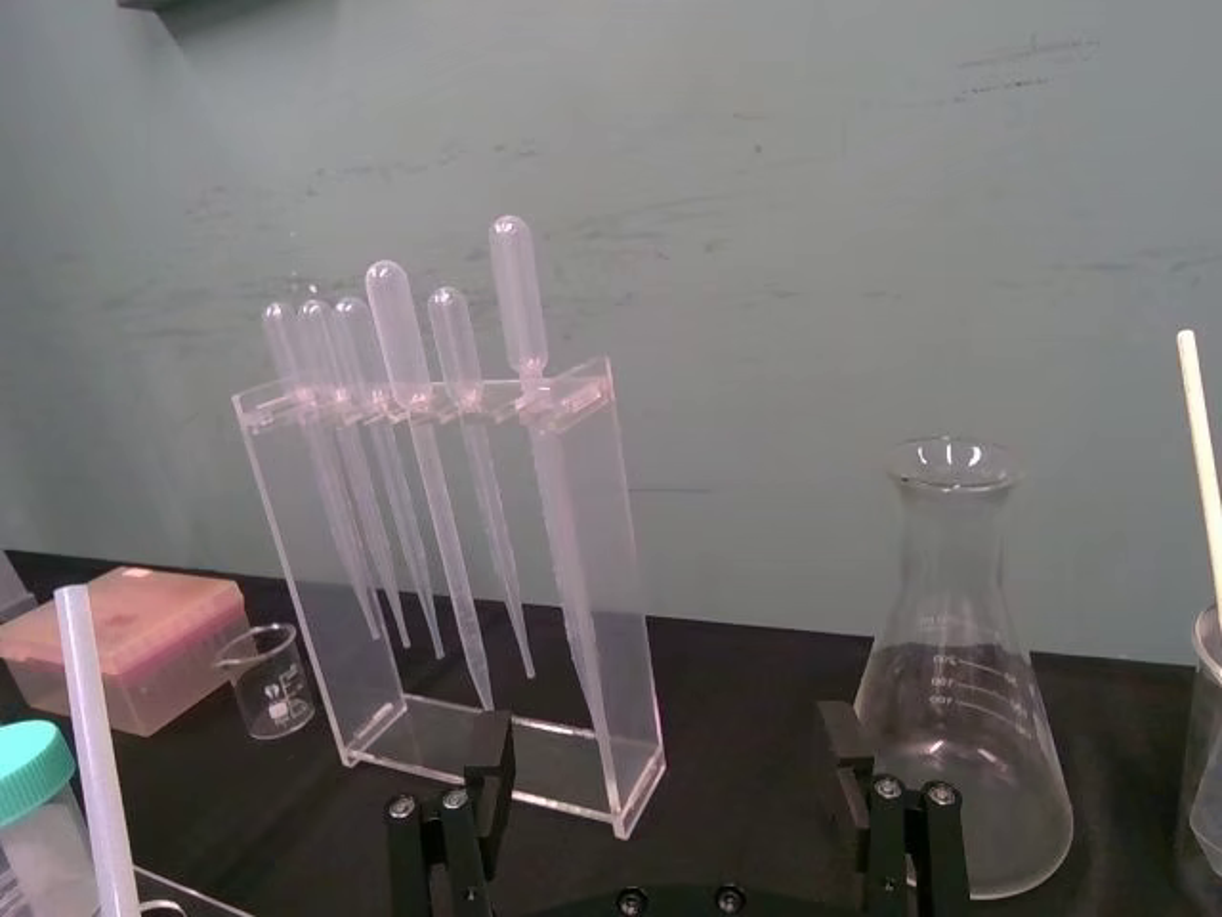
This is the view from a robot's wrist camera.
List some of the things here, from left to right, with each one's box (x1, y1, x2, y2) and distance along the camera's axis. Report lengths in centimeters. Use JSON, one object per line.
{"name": "pink plastic box", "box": [0, 567, 248, 736], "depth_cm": 41.4}
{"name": "white plastic stick", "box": [53, 585, 139, 917], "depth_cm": 15.7}
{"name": "small glass beaker", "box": [214, 623, 315, 739], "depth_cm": 38.6}
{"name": "clear acrylic rack", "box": [233, 357, 664, 839], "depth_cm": 32.4}
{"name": "plastic transfer pipette", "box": [262, 304, 382, 640], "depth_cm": 30.0}
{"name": "plastic transfer pipette", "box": [298, 300, 411, 648], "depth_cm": 29.6}
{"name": "plastic transfer pipette", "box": [332, 298, 445, 659], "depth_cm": 28.2}
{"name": "plastic transfer pipette", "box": [367, 262, 493, 711], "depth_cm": 25.8}
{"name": "plastic transfer pipette", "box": [428, 287, 535, 678], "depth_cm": 25.3}
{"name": "plastic transfer pipette", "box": [489, 216, 601, 714], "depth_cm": 24.8}
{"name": "glass erlenmeyer flask", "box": [855, 437, 1073, 900], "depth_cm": 24.1}

